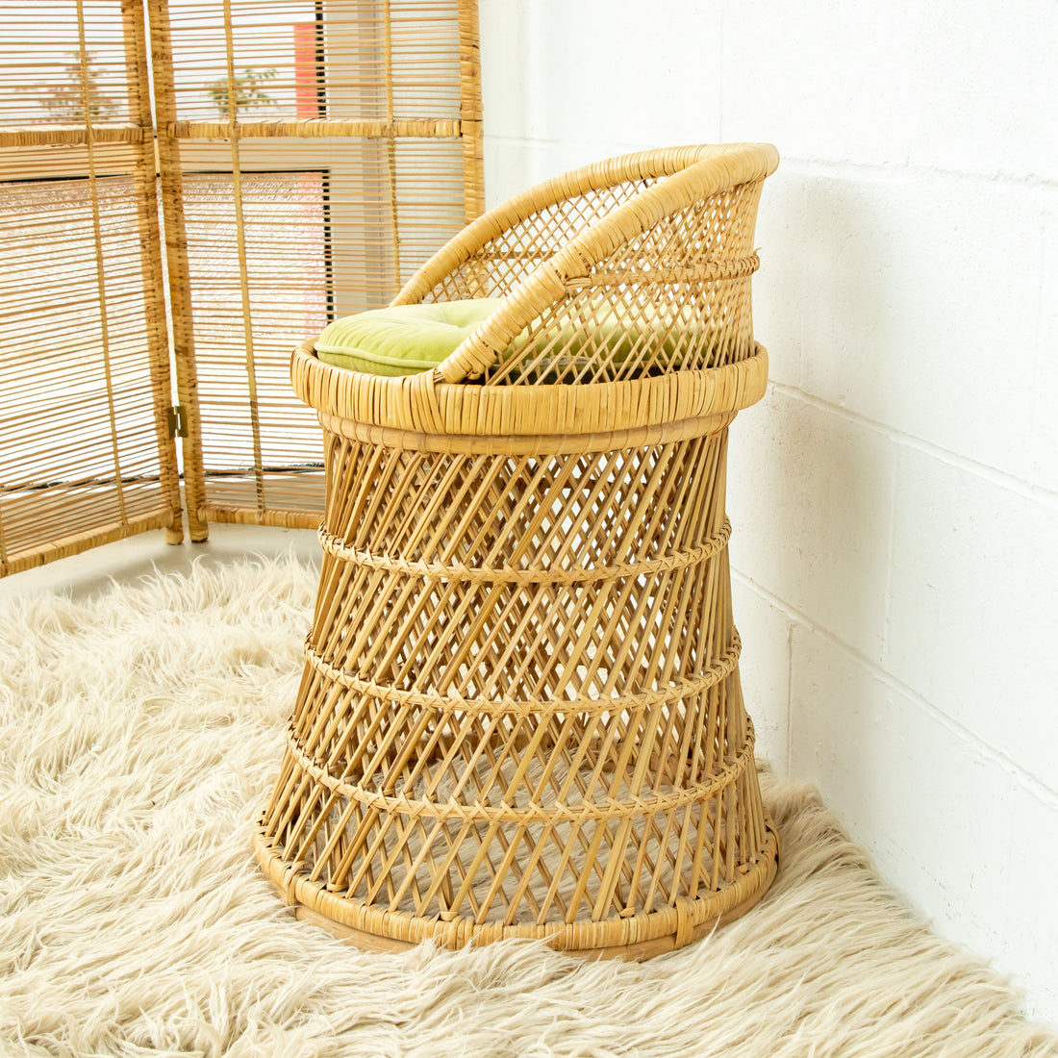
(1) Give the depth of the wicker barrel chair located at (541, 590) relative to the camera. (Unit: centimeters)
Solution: ~166.1 cm
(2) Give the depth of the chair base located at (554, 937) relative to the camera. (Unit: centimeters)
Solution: ~165.5 cm
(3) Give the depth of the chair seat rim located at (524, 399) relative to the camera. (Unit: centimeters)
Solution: ~158.8 cm
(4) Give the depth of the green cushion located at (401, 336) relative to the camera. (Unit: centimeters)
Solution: ~170.0 cm
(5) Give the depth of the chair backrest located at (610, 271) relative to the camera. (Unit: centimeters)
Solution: ~163.1 cm
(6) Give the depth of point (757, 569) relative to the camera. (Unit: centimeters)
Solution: ~201.4 cm
